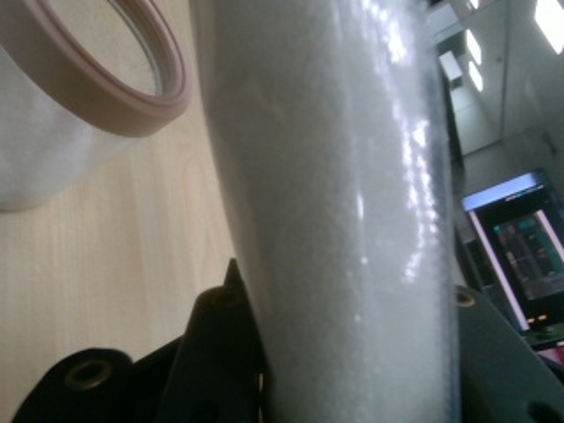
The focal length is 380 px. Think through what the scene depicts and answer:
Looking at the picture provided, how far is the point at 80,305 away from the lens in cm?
18.3

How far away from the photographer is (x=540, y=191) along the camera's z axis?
10.214 ft

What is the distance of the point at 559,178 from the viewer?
10.612 ft

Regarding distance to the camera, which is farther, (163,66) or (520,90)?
(520,90)

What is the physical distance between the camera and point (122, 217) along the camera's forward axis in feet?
0.741

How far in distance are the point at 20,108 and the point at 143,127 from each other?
3.9 cm

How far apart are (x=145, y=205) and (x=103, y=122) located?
12.6 cm

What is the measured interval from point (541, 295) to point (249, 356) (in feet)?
11.576

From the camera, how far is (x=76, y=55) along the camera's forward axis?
0.108m

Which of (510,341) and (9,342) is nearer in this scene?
(510,341)

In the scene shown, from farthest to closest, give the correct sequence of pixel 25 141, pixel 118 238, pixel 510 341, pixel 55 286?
pixel 118 238 → pixel 55 286 → pixel 25 141 → pixel 510 341

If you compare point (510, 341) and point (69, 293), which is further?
point (69, 293)

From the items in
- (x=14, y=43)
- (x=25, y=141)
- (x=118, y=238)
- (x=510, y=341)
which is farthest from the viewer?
(x=118, y=238)

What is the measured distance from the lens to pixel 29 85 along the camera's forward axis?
11.8 cm

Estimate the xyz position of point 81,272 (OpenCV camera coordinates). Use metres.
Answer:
(-0.099, 0.030, 0.189)

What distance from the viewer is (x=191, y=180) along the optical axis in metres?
0.301

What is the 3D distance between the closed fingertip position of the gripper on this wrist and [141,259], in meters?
0.148

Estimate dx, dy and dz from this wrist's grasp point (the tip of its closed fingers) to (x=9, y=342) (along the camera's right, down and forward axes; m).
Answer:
(-0.117, 0.045, 0.038)

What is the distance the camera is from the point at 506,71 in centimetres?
340.4

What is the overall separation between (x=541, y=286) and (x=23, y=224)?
351.6cm

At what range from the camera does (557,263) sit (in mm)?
2923

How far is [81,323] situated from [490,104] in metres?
4.011

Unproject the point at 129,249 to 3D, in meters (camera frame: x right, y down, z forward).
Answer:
(-0.088, 0.022, 0.221)

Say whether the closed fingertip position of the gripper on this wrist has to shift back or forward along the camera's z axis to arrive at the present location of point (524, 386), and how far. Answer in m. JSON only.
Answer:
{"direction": "back", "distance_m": 0.057}

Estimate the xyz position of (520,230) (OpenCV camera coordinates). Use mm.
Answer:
(1913, 148, 3045)

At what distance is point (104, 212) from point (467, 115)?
12.782 ft

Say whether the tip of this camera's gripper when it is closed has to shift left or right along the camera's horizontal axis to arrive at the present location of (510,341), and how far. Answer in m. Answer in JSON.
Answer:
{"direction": "right", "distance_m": 0.030}
